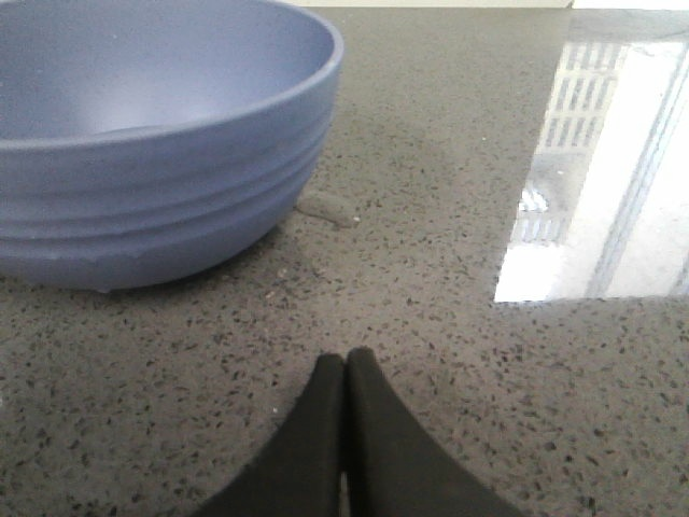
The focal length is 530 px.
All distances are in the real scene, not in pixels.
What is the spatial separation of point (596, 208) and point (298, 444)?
0.672 ft

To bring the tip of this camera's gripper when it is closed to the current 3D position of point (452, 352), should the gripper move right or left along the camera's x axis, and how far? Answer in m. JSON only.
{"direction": "right", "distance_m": 0.032}

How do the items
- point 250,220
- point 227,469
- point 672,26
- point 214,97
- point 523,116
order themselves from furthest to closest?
point 672,26
point 523,116
point 214,97
point 250,220
point 227,469

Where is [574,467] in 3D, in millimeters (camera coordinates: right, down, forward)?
(59, 57, 138)

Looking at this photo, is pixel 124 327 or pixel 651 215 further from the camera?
pixel 651 215

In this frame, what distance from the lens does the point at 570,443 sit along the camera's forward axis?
0.144 meters

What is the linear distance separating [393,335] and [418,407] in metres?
0.028

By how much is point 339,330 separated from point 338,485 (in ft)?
0.348

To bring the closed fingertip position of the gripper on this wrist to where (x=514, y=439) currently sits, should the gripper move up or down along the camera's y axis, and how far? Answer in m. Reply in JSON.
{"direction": "down", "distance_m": 0.020}

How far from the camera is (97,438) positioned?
0.460 feet

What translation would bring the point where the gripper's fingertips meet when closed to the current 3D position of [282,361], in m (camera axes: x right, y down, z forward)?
(-0.021, 0.003, 0.045)

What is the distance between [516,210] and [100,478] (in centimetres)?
18.5

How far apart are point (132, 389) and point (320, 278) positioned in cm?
7.2

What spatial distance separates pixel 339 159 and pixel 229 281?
0.102 meters

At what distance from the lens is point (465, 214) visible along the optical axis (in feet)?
0.757

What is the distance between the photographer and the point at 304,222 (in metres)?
0.222

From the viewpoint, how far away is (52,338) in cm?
16.7

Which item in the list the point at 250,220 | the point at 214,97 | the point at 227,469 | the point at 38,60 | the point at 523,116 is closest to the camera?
the point at 227,469

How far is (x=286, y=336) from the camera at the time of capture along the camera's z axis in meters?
0.171

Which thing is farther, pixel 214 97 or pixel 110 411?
pixel 214 97

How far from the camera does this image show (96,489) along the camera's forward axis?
0.425ft

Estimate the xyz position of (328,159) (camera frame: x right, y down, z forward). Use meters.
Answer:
(-0.010, -0.044, 0.266)

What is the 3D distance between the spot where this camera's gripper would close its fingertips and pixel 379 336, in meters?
0.056

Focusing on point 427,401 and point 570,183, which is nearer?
point 427,401

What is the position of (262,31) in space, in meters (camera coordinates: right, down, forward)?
(-0.035, -0.087, 0.213)

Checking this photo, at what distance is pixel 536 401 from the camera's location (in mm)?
155

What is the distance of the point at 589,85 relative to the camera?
0.362m
